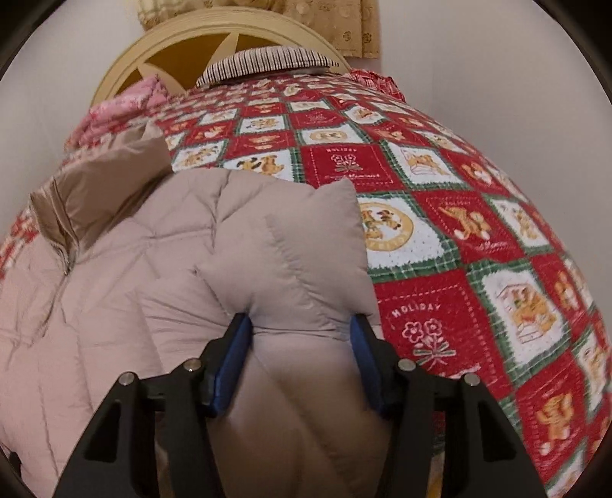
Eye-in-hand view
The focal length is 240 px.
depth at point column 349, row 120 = 306 millimetres
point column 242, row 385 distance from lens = 80 millimetres
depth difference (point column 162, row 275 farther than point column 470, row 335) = 20 millimetres
